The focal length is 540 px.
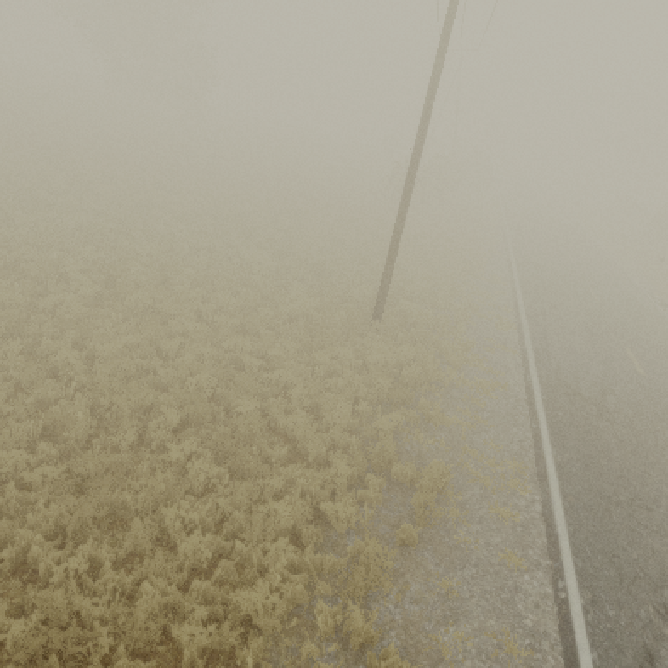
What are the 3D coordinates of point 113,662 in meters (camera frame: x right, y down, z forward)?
(-2.39, 3.60, 6.40)

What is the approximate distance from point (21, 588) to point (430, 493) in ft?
18.6

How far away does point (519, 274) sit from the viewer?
24784 mm

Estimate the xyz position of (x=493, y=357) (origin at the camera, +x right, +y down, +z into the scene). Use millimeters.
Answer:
(4809, 690, 15839)

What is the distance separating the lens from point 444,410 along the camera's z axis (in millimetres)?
12521

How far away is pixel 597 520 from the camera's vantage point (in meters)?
9.63

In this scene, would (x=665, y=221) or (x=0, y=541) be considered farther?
(x=665, y=221)

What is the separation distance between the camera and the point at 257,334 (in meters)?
14.5

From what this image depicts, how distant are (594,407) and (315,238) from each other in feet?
41.6

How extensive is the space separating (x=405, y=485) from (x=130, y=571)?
4603 mm

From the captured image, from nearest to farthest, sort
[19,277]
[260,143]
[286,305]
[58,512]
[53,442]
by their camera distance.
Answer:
1. [58,512]
2. [53,442]
3. [19,277]
4. [286,305]
5. [260,143]

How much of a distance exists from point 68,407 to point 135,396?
110 centimetres

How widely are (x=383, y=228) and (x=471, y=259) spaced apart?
485 centimetres

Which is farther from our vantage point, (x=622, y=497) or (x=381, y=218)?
(x=381, y=218)

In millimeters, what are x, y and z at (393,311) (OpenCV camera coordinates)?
(1956, -725, 17126)

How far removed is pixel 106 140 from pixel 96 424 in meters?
26.7

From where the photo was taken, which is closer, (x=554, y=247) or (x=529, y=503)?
(x=529, y=503)

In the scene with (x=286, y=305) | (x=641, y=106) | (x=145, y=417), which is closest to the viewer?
(x=145, y=417)

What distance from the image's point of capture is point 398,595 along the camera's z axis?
7610 millimetres

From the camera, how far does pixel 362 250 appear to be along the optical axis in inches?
884

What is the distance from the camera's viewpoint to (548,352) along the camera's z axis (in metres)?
16.6
